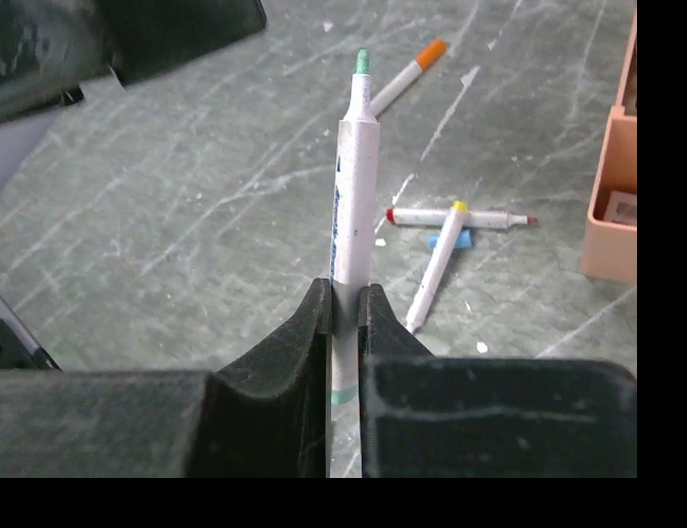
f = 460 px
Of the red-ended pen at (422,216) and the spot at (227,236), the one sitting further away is the spot at (227,236).
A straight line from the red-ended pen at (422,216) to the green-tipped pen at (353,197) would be 21.8 cm long.
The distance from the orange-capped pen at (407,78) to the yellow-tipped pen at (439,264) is 18.4 cm.
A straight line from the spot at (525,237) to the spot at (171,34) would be 25.6 cm long.
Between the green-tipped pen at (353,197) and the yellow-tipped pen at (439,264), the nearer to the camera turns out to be the green-tipped pen.
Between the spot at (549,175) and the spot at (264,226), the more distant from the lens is the spot at (264,226).
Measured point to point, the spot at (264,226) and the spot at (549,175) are 24.3 cm apart.
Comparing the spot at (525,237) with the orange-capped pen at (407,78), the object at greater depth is the orange-capped pen at (407,78).
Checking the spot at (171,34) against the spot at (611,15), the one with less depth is the spot at (171,34).
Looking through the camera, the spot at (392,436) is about 3.1 cm away.
